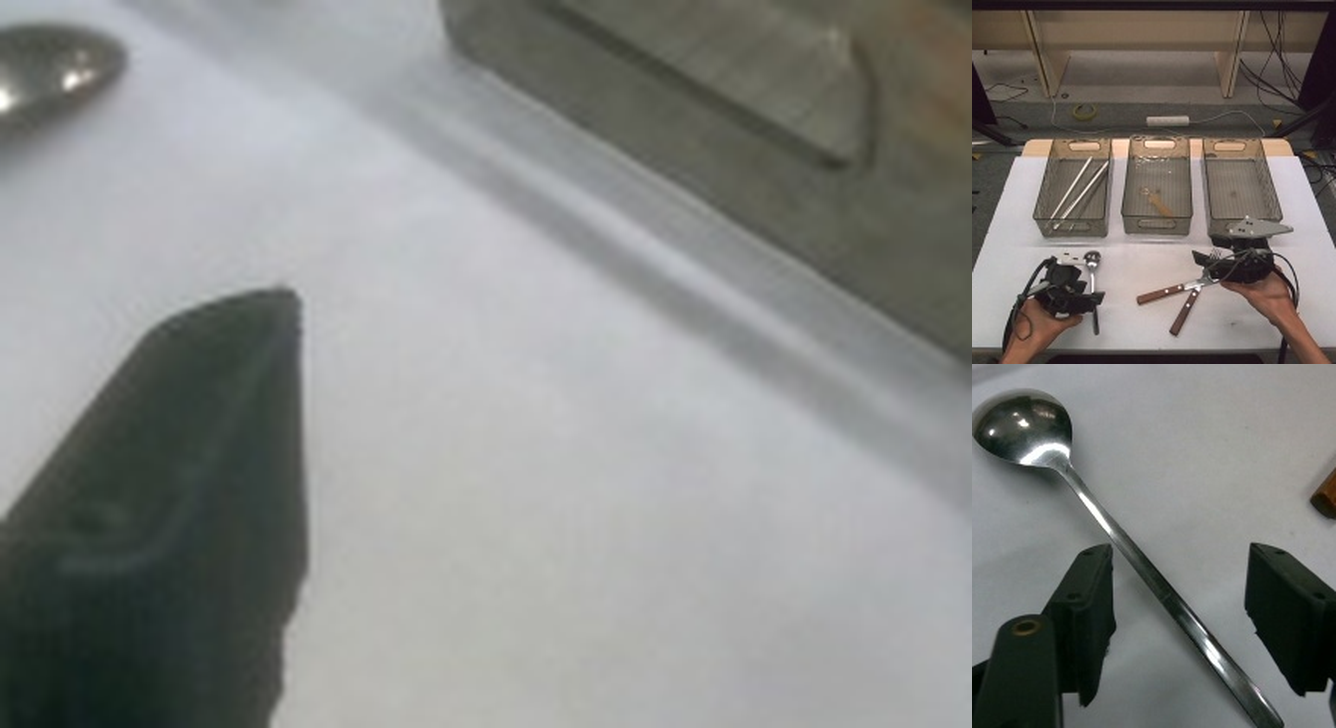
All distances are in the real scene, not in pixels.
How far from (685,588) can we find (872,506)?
33 mm

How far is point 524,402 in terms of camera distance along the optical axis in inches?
9.73

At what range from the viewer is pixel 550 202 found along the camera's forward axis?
0.275 metres

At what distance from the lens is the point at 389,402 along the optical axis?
0.252 m

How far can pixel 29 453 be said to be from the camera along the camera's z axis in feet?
0.847

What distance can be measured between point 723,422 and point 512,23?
0.093 metres

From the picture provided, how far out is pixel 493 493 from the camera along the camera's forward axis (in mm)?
237

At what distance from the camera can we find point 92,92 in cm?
31.6

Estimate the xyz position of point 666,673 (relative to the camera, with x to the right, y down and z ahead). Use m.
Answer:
(0.027, 0.046, 0.213)

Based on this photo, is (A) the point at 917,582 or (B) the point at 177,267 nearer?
(A) the point at 917,582

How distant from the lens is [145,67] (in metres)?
0.320

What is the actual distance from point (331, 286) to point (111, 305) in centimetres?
4.4

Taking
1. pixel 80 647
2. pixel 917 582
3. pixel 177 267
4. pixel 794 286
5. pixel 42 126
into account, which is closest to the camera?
pixel 80 647

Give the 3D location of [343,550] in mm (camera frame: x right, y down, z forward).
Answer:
(-23, 31, 235)

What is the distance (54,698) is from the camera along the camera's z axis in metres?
0.069

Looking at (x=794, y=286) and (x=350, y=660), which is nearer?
(x=350, y=660)

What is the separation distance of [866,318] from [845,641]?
2.41 inches

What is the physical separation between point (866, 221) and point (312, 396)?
0.336ft

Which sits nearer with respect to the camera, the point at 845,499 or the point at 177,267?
the point at 845,499

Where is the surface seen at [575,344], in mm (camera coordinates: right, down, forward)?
(17, -4, 253)

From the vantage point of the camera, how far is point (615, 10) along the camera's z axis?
0.295 metres

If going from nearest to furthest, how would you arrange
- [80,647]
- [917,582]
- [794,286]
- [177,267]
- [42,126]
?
[80,647]
[917,582]
[794,286]
[177,267]
[42,126]

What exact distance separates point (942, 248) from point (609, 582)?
75 mm
